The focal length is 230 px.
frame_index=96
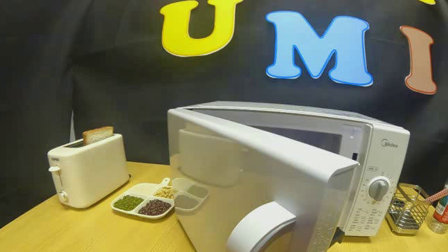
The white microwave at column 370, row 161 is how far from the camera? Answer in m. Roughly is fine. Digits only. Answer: 0.29
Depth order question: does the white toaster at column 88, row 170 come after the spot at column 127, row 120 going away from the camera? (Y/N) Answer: N
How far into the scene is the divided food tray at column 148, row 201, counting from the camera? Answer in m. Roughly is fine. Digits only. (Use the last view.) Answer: 0.48
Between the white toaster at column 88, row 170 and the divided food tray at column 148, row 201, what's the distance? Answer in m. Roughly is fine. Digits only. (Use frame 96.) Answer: 0.17
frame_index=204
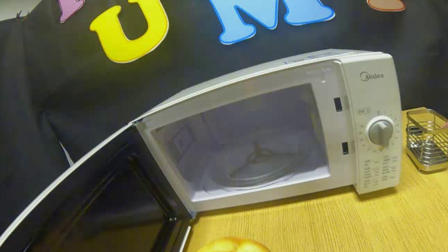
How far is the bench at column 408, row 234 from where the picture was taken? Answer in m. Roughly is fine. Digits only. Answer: 0.19
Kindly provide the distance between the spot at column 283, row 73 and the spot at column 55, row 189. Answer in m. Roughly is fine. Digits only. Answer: 0.29
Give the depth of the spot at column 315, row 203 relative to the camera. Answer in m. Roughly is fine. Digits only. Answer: 0.32
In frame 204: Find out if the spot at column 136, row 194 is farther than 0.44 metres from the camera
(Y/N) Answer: N
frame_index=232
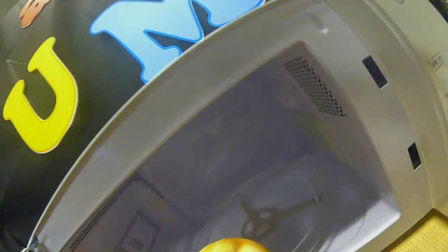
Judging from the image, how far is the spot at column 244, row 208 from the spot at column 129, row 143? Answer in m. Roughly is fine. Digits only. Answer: 0.23
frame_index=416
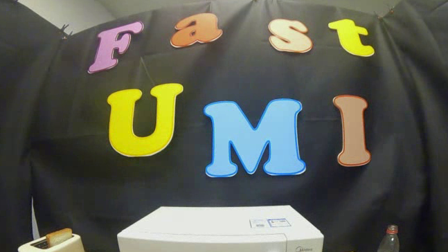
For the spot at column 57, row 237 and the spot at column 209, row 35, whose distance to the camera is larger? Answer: spot at column 209, row 35
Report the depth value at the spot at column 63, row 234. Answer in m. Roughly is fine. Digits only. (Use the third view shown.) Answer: 0.12
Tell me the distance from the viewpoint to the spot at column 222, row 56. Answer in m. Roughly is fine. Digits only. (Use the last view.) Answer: 0.87
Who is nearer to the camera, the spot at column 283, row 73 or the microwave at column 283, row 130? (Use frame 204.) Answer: spot at column 283, row 73
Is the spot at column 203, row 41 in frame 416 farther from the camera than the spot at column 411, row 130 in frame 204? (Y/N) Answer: Y
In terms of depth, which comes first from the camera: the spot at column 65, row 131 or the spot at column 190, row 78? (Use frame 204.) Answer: spot at column 190, row 78
